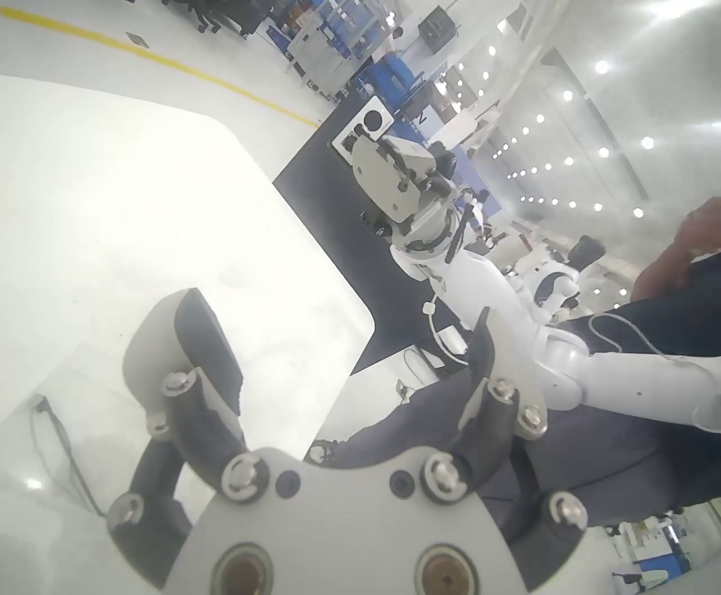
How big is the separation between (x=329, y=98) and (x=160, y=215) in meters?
6.252

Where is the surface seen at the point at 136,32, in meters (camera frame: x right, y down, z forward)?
(-1.518, -1.873, 1.679)

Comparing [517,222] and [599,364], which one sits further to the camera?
[517,222]

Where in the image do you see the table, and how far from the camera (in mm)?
(113, 198), 311 mm

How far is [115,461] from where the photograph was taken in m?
0.198

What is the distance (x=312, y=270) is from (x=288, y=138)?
291.8 centimetres

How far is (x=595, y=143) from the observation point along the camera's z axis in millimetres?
4453

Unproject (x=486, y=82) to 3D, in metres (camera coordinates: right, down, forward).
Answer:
(2.874, -4.519, 5.388)

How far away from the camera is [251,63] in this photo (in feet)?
10.469

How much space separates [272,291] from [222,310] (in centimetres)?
10.4

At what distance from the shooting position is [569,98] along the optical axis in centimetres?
440.1

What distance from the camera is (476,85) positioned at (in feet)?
18.141

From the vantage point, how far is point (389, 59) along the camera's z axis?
5.195 meters

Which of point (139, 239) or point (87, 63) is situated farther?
point (87, 63)

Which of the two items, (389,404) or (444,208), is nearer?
(444,208)

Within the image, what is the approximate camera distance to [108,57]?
53.72 inches

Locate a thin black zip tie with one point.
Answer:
(76, 467)

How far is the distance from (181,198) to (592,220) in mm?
6937

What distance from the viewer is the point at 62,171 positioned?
0.906 ft
